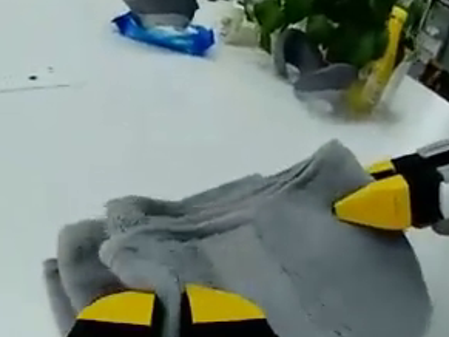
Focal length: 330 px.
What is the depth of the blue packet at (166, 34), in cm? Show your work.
Real size ≈ 17.7 cm
Edge pixels: (114, 25), (214, 43)
Size in pixels = √((214 − 114)² + (43 − 25)²) = 102 px
Distance = focal length × real size / size in pixels = 330 × 17.7 / 102 = 57.3 cm
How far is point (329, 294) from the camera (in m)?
0.13
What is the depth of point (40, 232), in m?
0.19
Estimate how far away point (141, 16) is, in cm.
52.2
